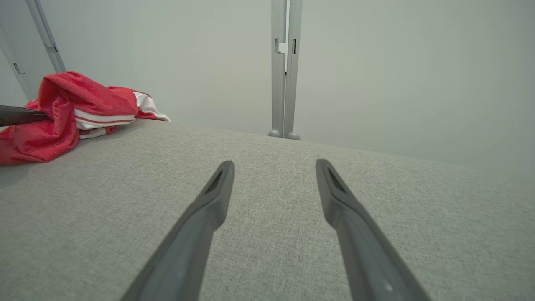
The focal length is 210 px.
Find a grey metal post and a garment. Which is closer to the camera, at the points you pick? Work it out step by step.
Grey metal post: at (278, 83), depth: about 59.9 cm
Garment: at (71, 113), depth: about 29.3 cm
Comparison: 29.3 < 59.9
Closer to the camera: garment
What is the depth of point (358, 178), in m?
0.238
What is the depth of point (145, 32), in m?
0.666
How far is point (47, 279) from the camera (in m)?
0.135
